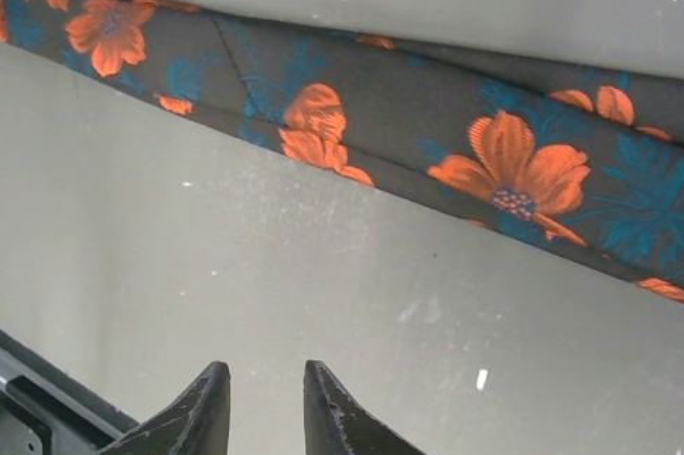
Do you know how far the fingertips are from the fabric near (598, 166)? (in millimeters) 104 millimetres
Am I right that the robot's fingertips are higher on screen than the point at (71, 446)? yes
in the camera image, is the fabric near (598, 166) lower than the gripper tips no
